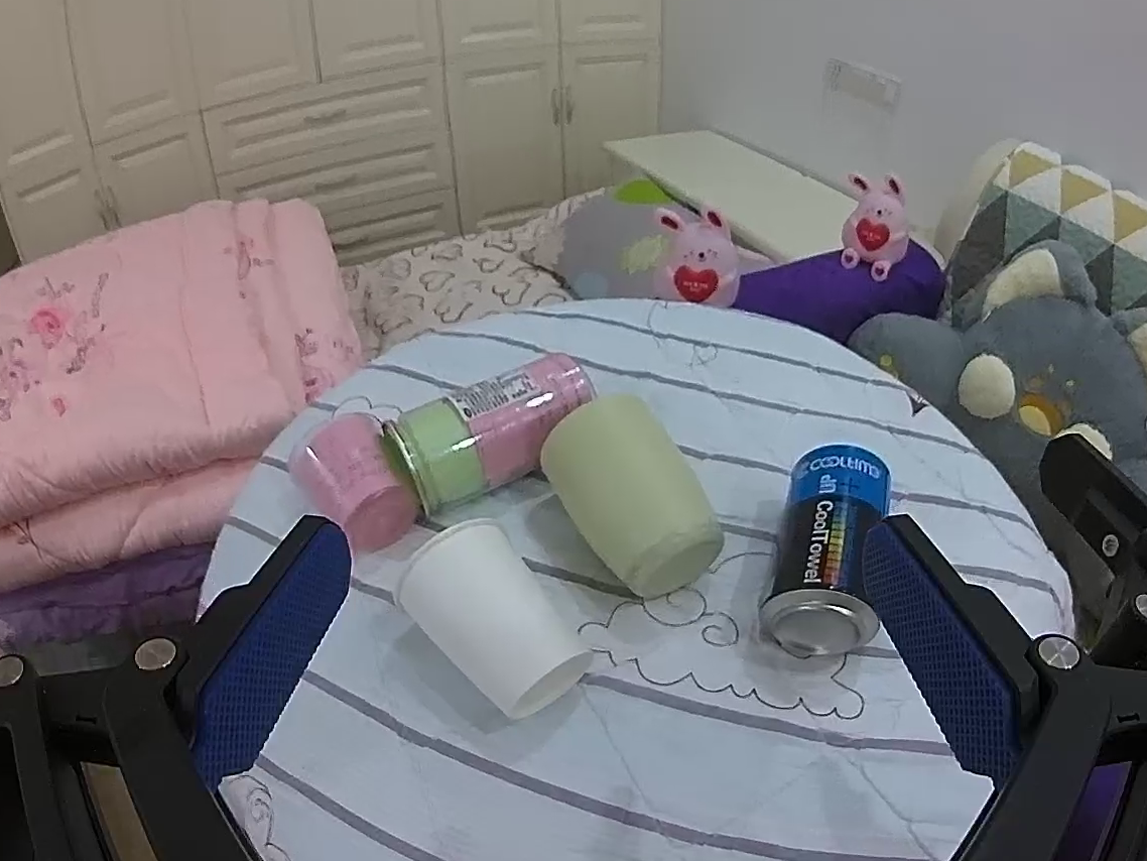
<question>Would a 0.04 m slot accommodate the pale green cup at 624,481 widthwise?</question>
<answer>No.</answer>
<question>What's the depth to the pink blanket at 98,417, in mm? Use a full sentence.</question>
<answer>In camera coordinates, the pink blanket at 98,417 has a depth of 657 mm.</answer>
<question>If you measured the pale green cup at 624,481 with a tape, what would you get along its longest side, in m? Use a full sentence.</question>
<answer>The estimate for the length of the pale green cup at 624,481 is 0.118 m.</answer>
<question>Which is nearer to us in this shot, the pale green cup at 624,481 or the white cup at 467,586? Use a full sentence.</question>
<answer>Of the pale green cup at 624,481 and the white cup at 467,586, the lower depth value goes to the white cup.</answer>
